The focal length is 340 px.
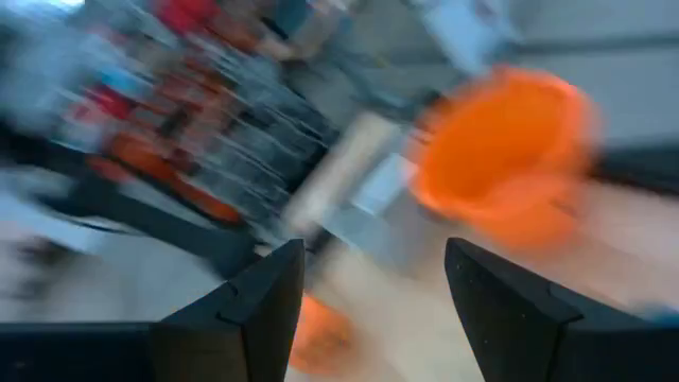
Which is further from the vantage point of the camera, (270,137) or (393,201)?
(270,137)

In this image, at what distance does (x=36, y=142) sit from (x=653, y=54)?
6.213 ft

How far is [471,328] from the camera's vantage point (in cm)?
8.9

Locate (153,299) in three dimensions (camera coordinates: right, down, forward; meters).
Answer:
(-1.610, 0.913, 2.921)

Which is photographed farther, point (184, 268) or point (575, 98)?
point (184, 268)

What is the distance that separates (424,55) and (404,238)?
7.467ft

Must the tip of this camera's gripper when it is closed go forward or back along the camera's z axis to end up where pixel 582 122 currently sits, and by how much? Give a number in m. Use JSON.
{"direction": "forward", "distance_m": 0.154}

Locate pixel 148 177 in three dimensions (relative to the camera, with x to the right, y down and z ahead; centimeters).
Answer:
(-127.2, -10.3, 224.9)

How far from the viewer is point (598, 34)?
1.546m

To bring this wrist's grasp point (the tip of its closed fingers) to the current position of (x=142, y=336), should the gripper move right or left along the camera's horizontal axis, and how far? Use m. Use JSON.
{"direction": "left", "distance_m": 0.030}

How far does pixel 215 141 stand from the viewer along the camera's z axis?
6.721 feet

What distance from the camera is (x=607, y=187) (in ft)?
1.146

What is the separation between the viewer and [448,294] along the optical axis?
397mm

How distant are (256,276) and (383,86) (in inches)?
103.20

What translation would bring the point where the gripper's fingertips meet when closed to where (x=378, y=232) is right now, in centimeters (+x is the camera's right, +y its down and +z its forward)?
(3.6, 3.1, 31.9)

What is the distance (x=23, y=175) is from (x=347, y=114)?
2326 mm

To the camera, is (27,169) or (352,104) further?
(352,104)

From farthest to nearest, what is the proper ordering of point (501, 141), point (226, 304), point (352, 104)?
point (352, 104)
point (501, 141)
point (226, 304)

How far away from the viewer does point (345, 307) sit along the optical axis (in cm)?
48.9

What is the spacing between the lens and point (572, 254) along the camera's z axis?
13.21 inches

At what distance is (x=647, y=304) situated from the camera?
0.279 m

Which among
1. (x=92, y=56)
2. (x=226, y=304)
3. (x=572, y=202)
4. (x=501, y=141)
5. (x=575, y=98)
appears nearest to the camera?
(x=226, y=304)

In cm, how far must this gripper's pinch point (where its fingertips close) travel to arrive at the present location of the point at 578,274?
30.9

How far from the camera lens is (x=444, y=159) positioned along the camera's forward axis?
0.392 meters

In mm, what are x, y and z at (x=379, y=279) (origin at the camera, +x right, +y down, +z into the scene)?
(54, 120, 478)

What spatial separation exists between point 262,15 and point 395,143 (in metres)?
1.725

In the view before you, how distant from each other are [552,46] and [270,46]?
59.34 inches
